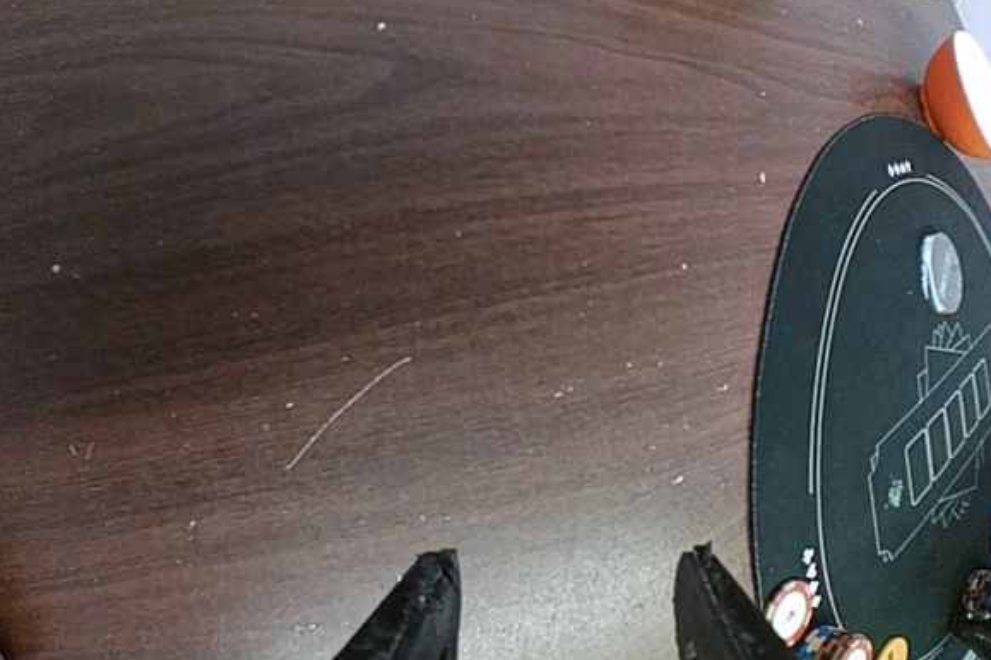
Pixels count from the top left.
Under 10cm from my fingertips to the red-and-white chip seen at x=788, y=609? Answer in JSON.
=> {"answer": false}
